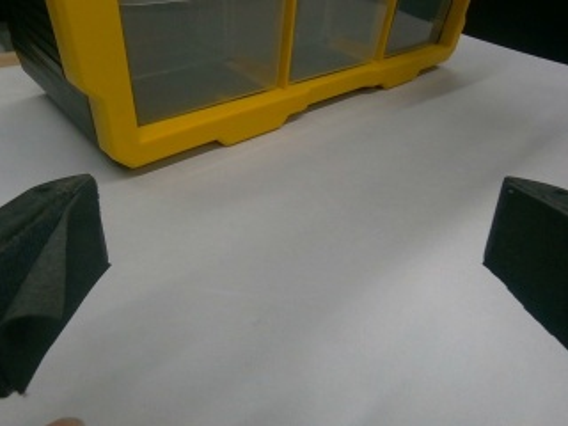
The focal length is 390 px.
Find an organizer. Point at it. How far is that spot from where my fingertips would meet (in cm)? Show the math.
Where the fingertips would meet: pixel (294, 196), depth: about 10.8 cm
Organizer: pixel (171, 75), depth: about 22.0 cm
Forward = object depth - fingertip depth = 22.0 - 10.8 = 11.2 cm
Right of the fingertips: about -6.5 cm
Down from the fingertips: about -7.4 cm
Total distance = sqrt(forward^2 + right^2 + down^2) = sqrt(11.2^2 + (-6.5)^2 + (-7.4)^2) = 14.9 cm
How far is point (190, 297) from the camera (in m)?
0.17
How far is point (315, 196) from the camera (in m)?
0.23
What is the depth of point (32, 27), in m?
0.21
